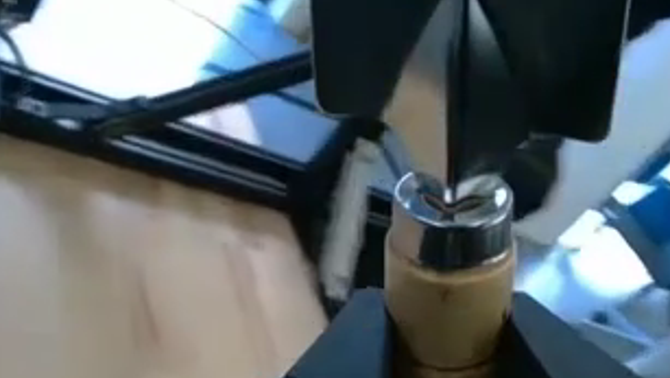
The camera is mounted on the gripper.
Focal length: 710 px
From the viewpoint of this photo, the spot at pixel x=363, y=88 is 86 millimetres away.
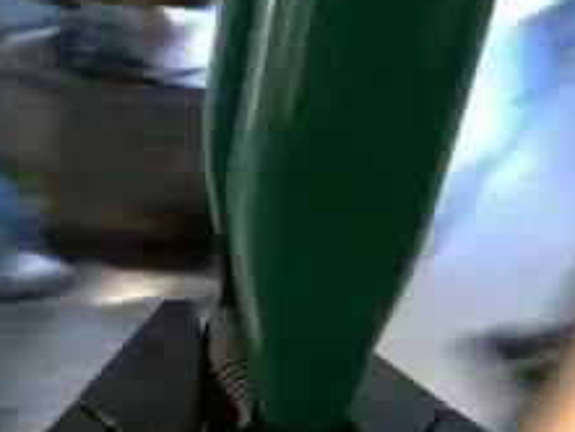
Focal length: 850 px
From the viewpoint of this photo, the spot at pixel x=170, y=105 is 182 millimetres away.
